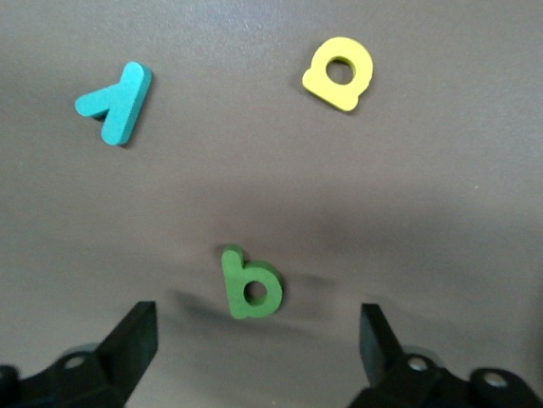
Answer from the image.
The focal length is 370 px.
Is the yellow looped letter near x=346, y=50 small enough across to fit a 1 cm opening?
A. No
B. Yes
A.
